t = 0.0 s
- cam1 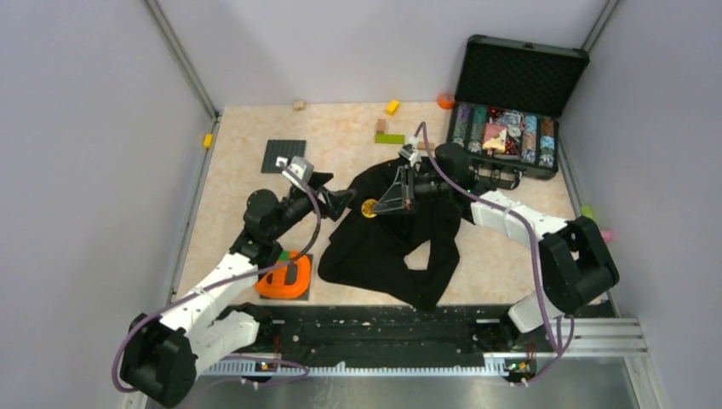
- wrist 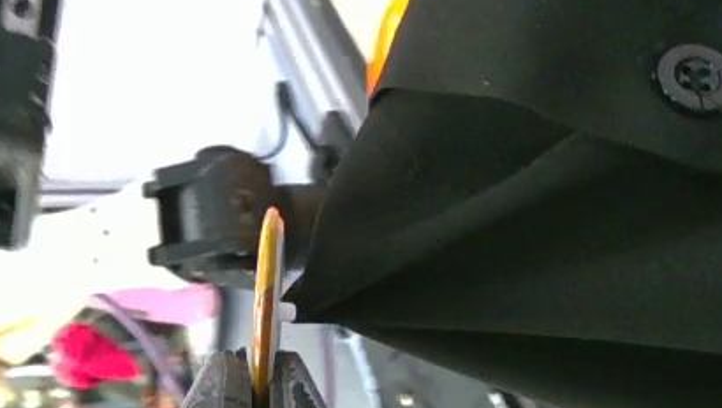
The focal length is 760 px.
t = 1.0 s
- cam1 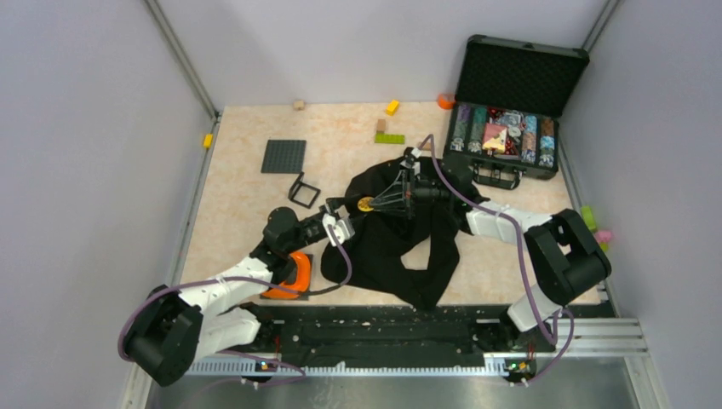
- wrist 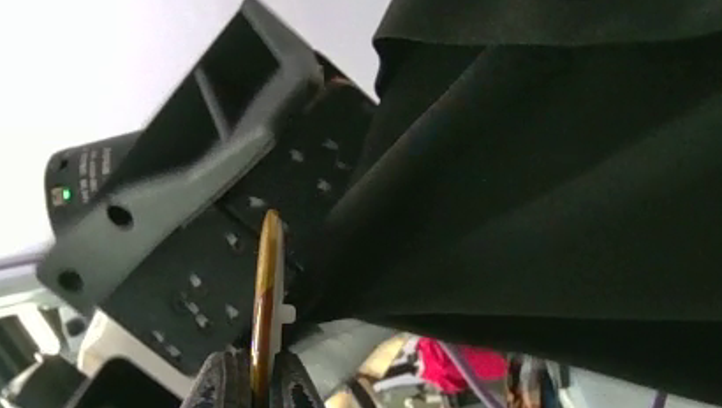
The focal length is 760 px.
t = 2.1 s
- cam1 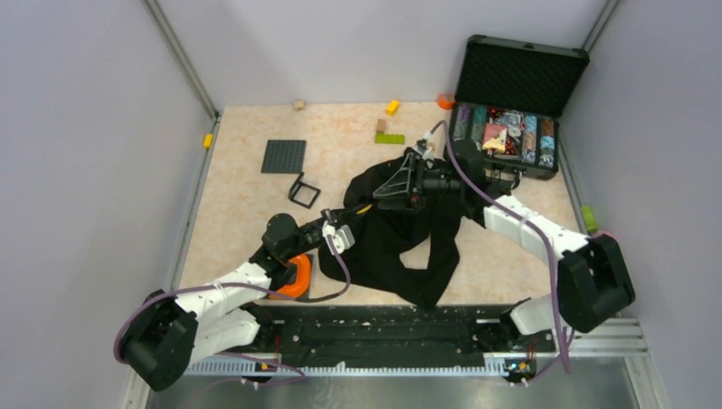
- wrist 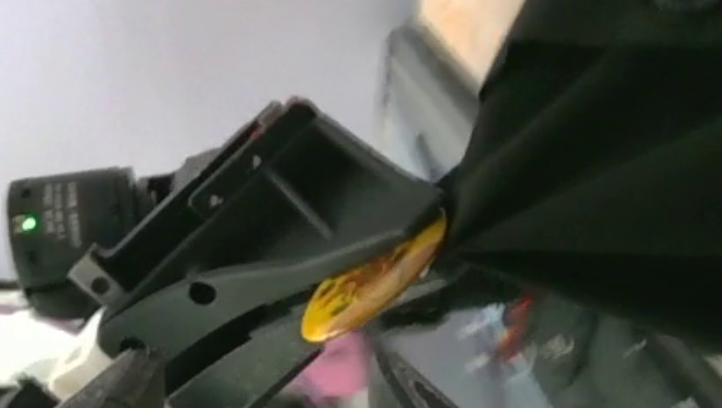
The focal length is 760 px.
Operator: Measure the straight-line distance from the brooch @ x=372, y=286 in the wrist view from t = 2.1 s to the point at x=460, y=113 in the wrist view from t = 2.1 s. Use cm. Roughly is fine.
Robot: That's roughly 47 centimetres.
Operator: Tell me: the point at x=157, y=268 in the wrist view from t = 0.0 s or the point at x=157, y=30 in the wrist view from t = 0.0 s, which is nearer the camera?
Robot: The point at x=157, y=268 in the wrist view from t = 0.0 s is closer.
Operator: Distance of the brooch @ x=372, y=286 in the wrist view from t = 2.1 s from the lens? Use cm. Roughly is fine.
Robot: That's 19 centimetres.
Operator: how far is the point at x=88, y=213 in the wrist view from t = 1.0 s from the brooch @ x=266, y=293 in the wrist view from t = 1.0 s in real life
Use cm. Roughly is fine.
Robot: That's roughly 9 centimetres.
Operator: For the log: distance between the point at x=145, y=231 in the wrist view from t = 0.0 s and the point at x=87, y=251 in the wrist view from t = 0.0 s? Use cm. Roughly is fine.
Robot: Close to 4 centimetres.
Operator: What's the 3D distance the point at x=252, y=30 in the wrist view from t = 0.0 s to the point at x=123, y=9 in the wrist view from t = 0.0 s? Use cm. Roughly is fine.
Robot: Somewhere around 13 centimetres.
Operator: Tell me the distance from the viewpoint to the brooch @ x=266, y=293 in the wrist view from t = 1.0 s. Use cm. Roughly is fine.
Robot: Roughly 13 centimetres.
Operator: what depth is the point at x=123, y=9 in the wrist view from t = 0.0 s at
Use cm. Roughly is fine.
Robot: Somewhere near 72 centimetres.
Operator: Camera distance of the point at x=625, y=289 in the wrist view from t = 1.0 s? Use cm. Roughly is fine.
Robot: The camera is 12 centimetres from the point at x=625, y=289 in the wrist view from t = 1.0 s.
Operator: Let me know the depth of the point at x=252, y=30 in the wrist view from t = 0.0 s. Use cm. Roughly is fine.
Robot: It's roughly 78 centimetres from the lens.
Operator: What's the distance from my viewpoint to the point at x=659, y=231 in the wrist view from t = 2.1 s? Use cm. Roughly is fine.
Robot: The camera is 16 centimetres from the point at x=659, y=231 in the wrist view from t = 2.1 s.
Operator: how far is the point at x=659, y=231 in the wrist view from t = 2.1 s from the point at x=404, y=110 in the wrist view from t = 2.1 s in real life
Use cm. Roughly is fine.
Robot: That's roughly 62 centimetres.
